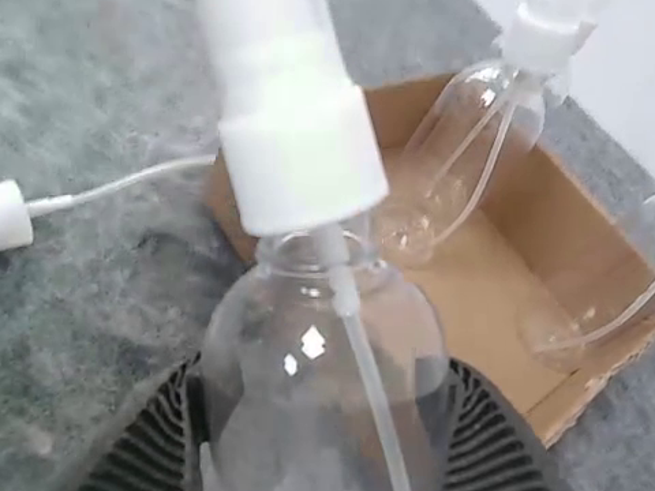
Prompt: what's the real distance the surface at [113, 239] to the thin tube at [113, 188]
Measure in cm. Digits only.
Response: 2.7

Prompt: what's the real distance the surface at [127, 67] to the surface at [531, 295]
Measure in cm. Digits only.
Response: 27.7

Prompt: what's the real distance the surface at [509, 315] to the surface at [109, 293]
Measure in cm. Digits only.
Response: 23.5

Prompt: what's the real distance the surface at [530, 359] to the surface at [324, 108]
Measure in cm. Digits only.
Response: 31.4

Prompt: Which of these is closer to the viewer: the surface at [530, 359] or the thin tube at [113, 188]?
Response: thin tube at [113, 188]

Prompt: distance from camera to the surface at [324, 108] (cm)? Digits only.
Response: 9.2

